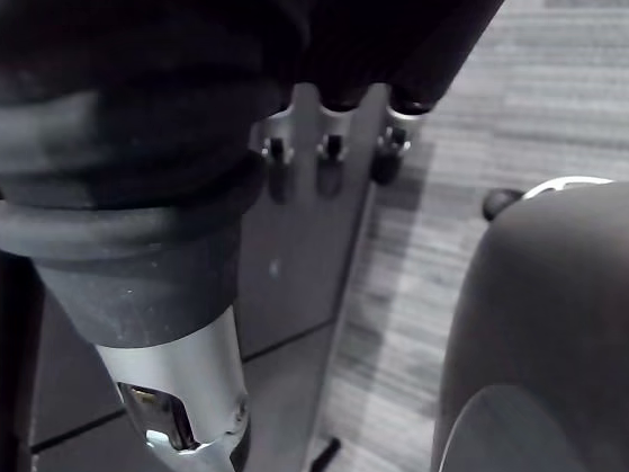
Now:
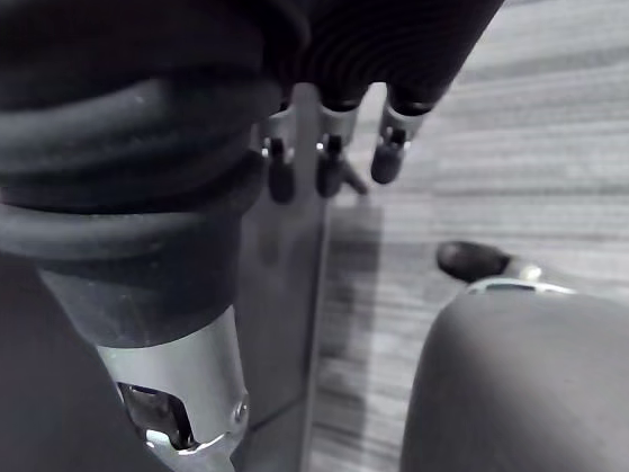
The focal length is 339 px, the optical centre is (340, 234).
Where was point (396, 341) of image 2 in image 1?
[423, 284]
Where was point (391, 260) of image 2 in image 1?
[433, 202]
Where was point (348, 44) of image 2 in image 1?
on the gripper
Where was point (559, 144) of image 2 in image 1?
out of view
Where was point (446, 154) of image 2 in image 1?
[513, 91]
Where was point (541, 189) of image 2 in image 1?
[616, 142]
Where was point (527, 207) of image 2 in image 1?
[595, 160]
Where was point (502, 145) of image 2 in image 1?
[581, 87]
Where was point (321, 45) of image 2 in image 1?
on the gripper
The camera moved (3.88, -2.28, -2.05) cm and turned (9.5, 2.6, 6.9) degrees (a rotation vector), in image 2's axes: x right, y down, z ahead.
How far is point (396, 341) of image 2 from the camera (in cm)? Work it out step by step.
Same point in image 1: (423, 284)
Lens distortion: small
With the camera's turn undone = (423, 284) rotated by (-9.5, -2.6, -6.9) degrees = (419, 333)
Parallax in x = 419 − 396 = 23 px
Pixels from centre = 419 − 340 = 79 px
Depth = (focal length × move right − pixels from centre × move ahead) ÷ parallax = (339 × 3.88 − 79 × (-2.05)) ÷ 23 = (1315.32 − (-161.95)) ÷ 23 = 1477.27 ÷ 23 = 64.2 cm
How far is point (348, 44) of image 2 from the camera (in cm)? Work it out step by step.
Same point in image 1: it moves with the camera, so can't triangulate
Estimated depth ≈ 8.0 cm
